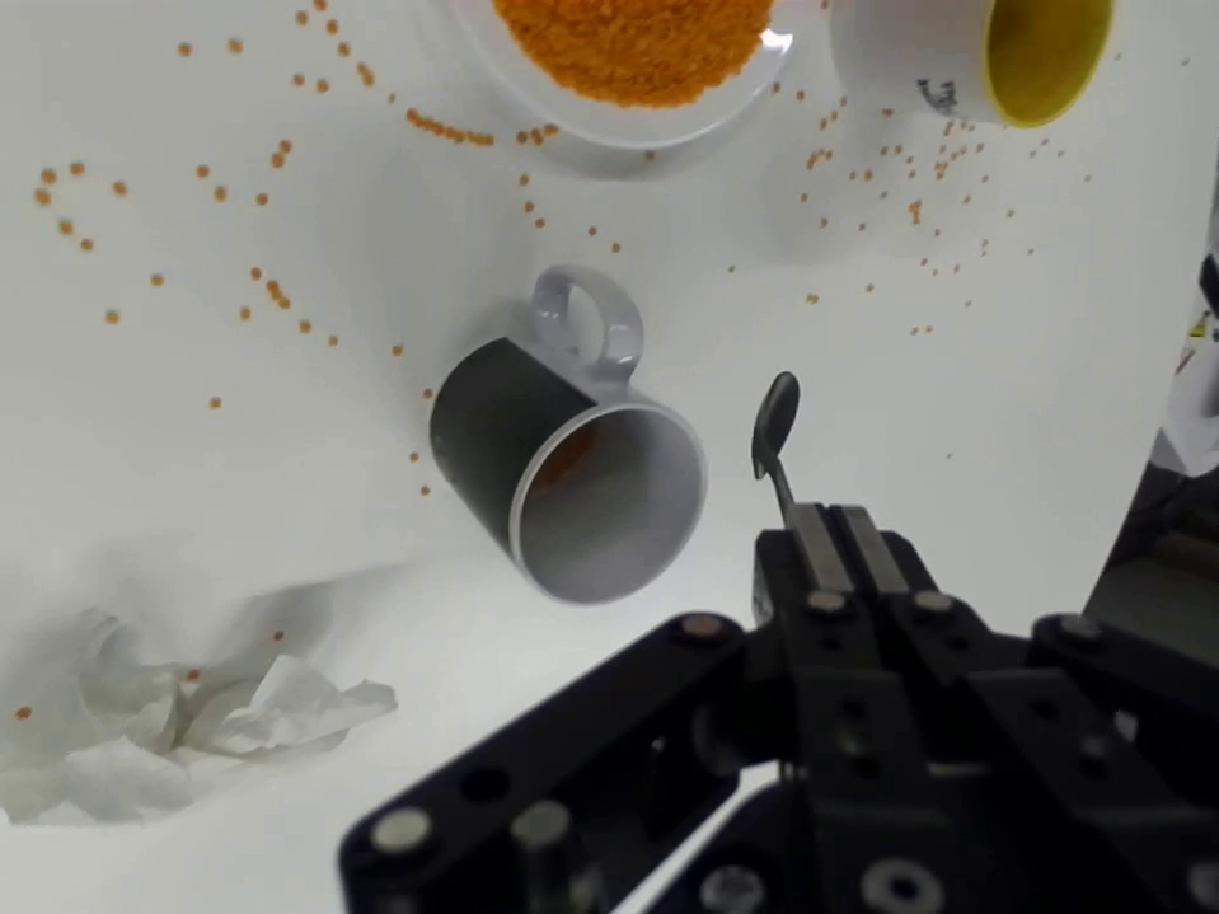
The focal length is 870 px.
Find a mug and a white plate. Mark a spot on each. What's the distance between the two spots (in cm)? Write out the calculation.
Mug: pixel (515, 427), depth ≈ 33.1 cm
White plate: pixel (628, 129), depth ≈ 37.5 cm
Gap in the image plane ≈ 13.7 cm
Depth gap = 37.5 − 33.1 = 4.4 cm
Straight-line distance = √(gap in the image plane² + depth gap²) = √(13.7² + 4.4²) = 14.4 cm
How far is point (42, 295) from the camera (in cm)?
29.9
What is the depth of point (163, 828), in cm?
40.2
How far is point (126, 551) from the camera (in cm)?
34.6
